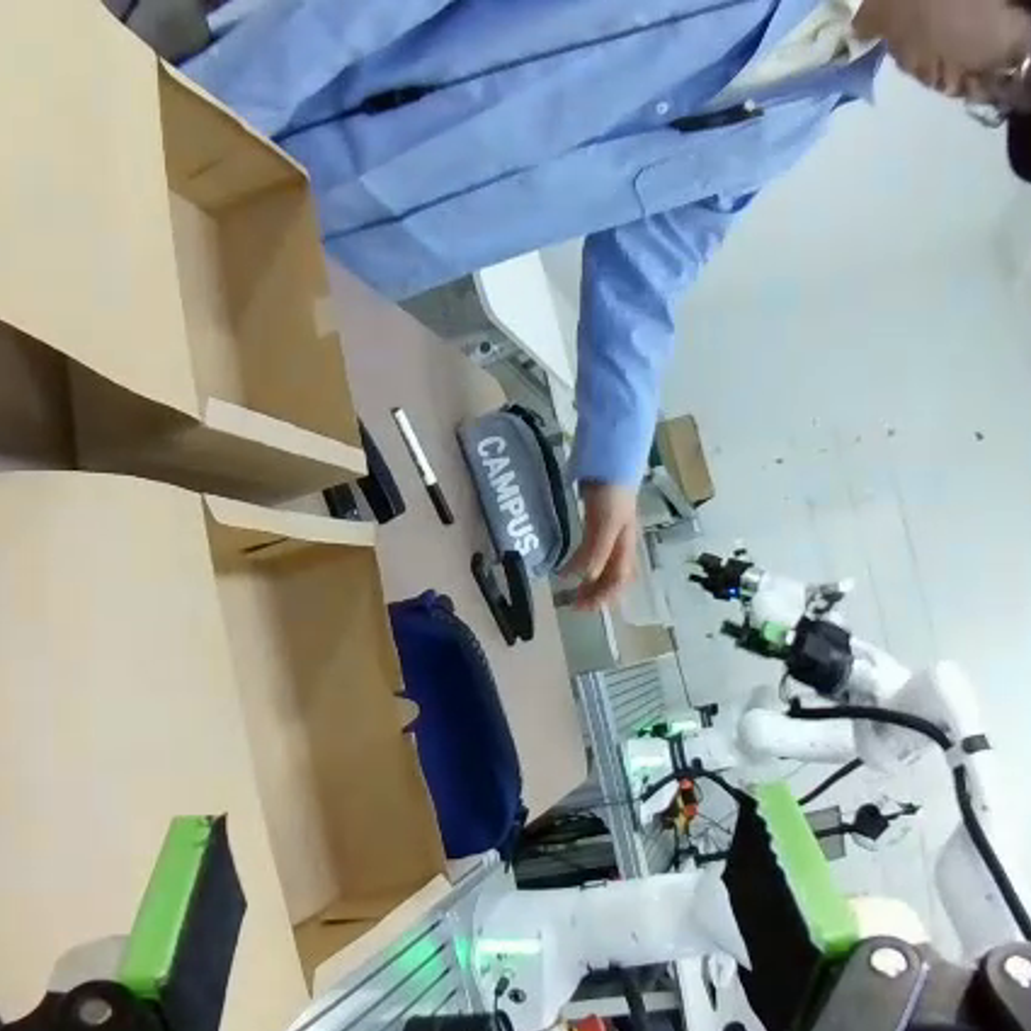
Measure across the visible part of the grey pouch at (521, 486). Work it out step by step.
Physical size ≈ 21.2 cm
Opposite edges: (495, 409), (550, 570)
Size in pixels = √((550 - 495)² + (570 - 409)²) = 170 px
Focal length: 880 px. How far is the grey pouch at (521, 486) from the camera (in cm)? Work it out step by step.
Depth = focal length × physical size / size in pixels = 880 × 21.2 / 170 = 109.7 cm
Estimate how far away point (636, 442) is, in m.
0.93
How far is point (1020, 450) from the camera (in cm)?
282.4
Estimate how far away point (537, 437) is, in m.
1.06
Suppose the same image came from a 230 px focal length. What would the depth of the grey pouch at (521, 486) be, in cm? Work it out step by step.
Depth = focal length × physical size / size in pixels = 230 × 21.2 / 170 = 28.7 cm
